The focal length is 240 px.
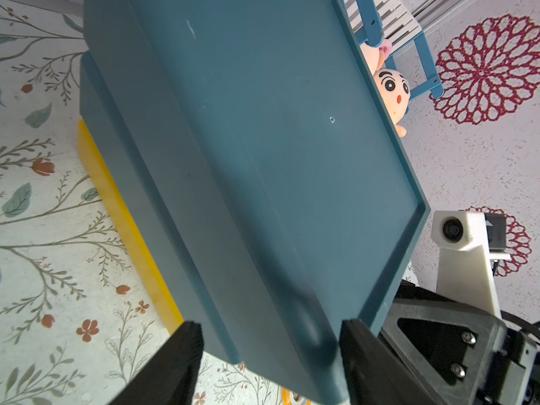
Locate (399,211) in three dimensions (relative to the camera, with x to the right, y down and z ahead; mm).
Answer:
(100, 6, 179)

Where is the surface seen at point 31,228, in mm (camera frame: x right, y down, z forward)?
(-210, 21, 217)

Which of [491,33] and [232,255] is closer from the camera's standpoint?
[232,255]

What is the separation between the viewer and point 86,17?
11.6 cm

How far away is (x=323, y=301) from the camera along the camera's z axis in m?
0.106

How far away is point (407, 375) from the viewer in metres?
0.062

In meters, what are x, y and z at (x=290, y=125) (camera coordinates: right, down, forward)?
(0.011, -0.037, 0.122)

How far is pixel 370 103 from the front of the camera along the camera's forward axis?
0.642 feet

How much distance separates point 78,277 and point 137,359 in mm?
93

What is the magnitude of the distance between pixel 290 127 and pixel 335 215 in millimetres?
50

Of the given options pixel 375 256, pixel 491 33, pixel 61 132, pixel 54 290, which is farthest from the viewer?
pixel 491 33

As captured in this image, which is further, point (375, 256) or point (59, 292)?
point (59, 292)

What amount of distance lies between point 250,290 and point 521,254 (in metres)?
0.740

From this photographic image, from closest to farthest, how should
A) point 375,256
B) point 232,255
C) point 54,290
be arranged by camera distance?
point 232,255, point 375,256, point 54,290

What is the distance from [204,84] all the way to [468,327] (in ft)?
0.686

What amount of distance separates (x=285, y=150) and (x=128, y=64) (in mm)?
78

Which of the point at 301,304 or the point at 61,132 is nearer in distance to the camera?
the point at 301,304

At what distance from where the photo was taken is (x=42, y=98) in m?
0.244

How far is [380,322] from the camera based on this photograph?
121 millimetres

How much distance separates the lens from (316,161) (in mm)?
129

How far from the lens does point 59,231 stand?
0.747ft

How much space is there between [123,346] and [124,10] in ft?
0.853

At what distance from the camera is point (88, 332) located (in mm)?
223
